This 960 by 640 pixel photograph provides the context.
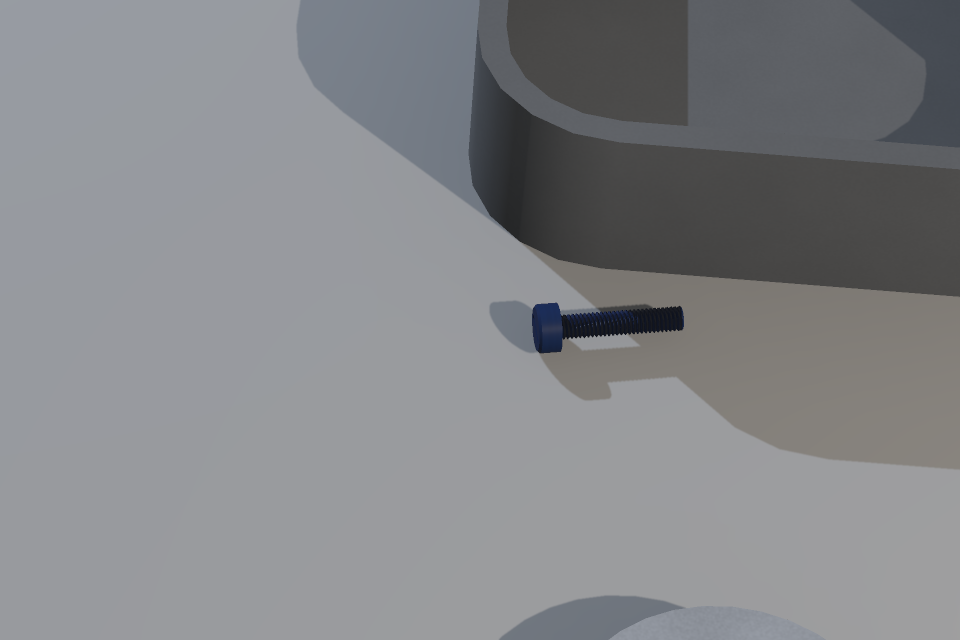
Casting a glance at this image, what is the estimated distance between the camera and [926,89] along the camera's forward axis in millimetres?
588

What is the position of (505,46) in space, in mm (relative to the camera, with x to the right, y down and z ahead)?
(6, -63, 532)

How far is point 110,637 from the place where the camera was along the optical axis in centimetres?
47.8

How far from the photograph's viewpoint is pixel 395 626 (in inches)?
19.03

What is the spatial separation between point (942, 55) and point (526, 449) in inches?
6.63

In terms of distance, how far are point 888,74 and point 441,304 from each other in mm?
139

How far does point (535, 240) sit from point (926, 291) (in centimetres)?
9.4

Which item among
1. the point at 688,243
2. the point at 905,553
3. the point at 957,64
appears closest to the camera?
the point at 905,553

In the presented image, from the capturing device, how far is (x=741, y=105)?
581 mm

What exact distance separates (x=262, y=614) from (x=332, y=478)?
0.038 meters

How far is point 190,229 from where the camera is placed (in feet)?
1.803

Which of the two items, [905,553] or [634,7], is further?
[634,7]

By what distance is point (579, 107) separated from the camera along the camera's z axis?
1.895 feet

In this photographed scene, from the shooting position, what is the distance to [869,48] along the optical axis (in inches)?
23.49

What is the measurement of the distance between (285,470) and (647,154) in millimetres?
107

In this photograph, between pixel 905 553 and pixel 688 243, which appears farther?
pixel 688 243

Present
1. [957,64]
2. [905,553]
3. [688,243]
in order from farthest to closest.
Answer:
[957,64]
[688,243]
[905,553]

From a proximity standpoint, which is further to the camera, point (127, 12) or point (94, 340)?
point (127, 12)

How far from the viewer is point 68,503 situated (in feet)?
1.635

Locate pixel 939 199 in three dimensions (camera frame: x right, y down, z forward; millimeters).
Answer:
(105, -27, 523)

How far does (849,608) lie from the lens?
49.2cm

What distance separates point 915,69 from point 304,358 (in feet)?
0.596

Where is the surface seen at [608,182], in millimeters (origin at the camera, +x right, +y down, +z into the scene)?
(29, -31, 525)
